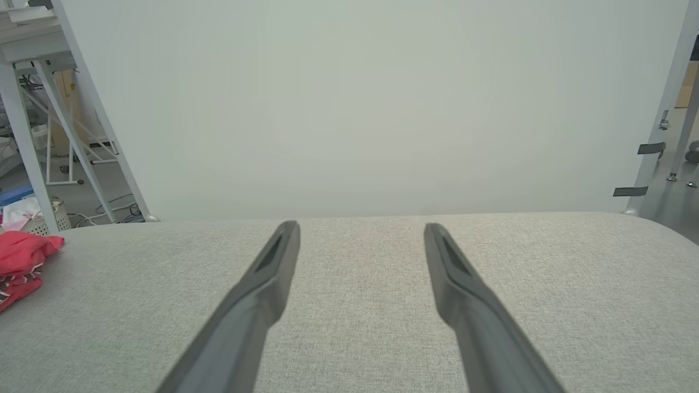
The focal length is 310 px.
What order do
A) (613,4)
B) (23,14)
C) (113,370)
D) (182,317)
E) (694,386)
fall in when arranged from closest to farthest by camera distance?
(694,386) < (113,370) < (182,317) < (613,4) < (23,14)

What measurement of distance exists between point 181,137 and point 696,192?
1859mm

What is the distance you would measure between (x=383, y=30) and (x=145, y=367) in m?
0.596

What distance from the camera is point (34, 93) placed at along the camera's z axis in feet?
6.860

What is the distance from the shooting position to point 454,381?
0.230 meters

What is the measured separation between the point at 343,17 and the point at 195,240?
462mm

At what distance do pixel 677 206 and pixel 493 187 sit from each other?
1047 mm

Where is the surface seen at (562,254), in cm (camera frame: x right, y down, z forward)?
(24.9, 6.8, 35.8)

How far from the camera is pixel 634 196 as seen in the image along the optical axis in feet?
2.104

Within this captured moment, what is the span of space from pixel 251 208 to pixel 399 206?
0.374m

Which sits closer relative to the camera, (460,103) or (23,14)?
(460,103)

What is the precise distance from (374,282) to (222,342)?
283mm

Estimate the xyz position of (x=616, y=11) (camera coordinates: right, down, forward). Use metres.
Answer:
(0.443, -0.307, 0.499)

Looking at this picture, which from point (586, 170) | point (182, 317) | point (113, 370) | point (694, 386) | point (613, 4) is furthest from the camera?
point (586, 170)

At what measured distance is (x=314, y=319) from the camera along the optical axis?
0.297m

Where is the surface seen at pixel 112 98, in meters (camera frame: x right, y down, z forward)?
(-0.555, -0.229, 0.723)

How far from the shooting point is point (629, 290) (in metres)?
0.297

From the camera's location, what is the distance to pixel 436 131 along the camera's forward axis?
64.0 centimetres

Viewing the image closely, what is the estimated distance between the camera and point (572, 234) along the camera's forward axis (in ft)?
1.297

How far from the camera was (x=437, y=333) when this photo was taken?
0.269m

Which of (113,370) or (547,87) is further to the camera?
(547,87)

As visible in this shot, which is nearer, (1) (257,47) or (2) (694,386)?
(2) (694,386)

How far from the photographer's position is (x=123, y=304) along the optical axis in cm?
34.3
